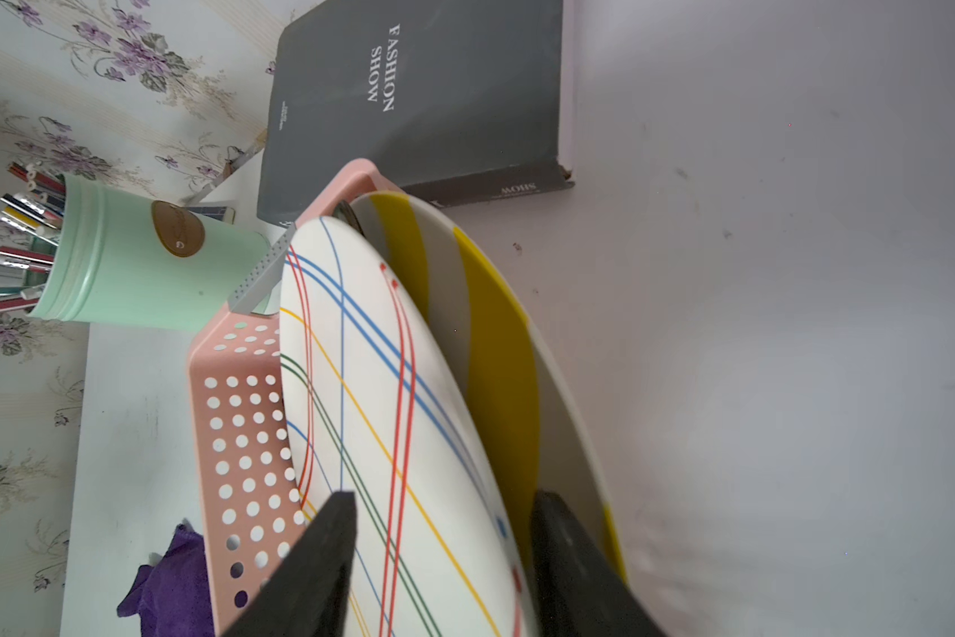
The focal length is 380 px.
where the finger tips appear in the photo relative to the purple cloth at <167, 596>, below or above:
Above.
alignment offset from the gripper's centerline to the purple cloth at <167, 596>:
Left: 0.252 m; down: 0.301 m.
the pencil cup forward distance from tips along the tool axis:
0.214 m.
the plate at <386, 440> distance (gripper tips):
0.040 m.
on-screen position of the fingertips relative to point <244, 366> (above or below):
Below.
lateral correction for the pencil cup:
Left: 0.229 m.
